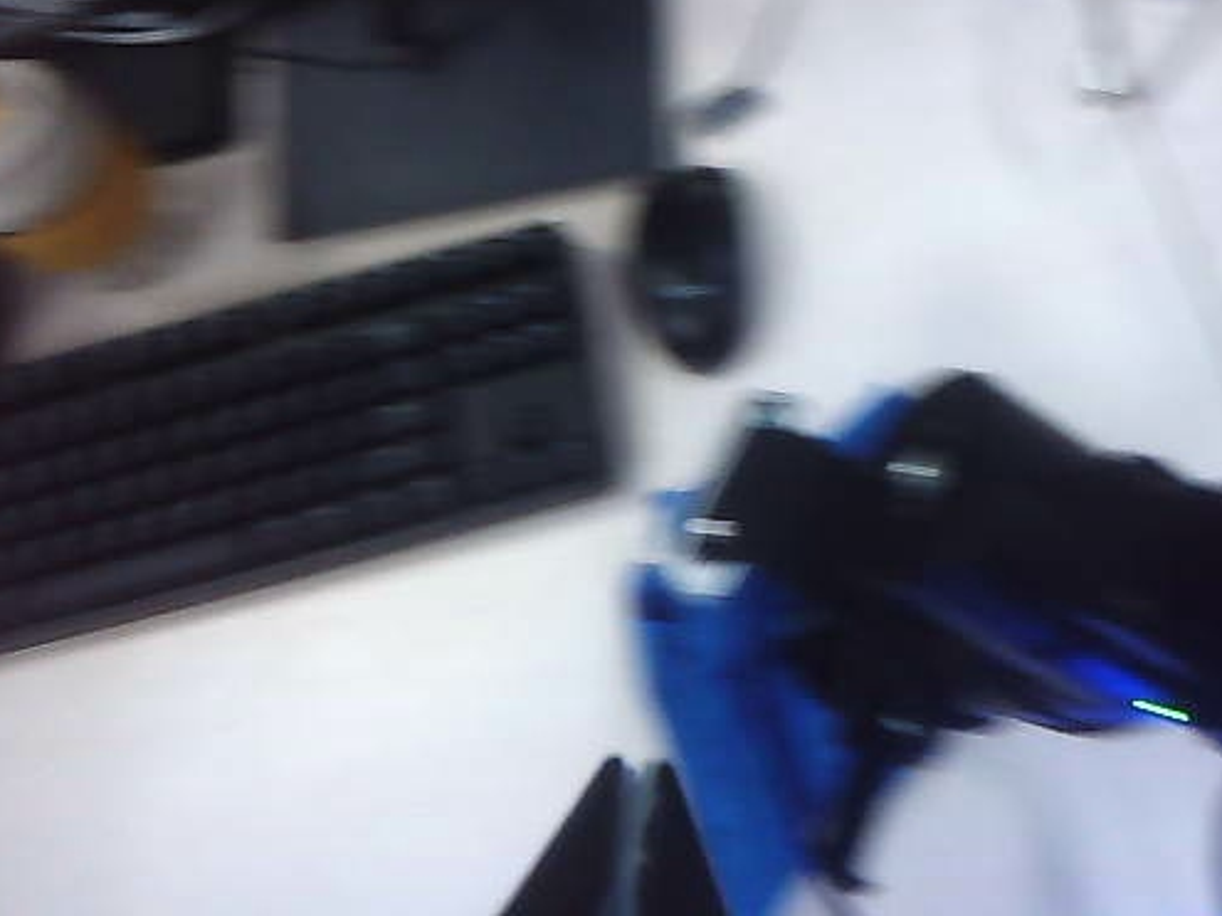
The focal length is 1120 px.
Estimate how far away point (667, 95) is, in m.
0.603
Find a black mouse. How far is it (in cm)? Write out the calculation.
Position in the image: (689, 262)
Opposite edges: (633, 270), (744, 270)
Size in pixels = 744 - 633 = 111 px
Real size ~ 5.3 cm
Distance = focal length * real size / size in pixels = 1120 * 5.3 / 111 = 53.5 cm
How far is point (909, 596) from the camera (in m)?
0.279
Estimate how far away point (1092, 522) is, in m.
0.267
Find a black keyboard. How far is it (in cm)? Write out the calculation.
Position in the image: (327, 423)
Opposite edges: (214, 314), (286, 576)
Size in pixels = sqrt((286 - 214)**2 + (576 - 314)**2) = 272 px
Real size ~ 13.3 cm
Distance = focal length * real size / size in pixels = 1120 * 13.3 / 272 = 54.8 cm
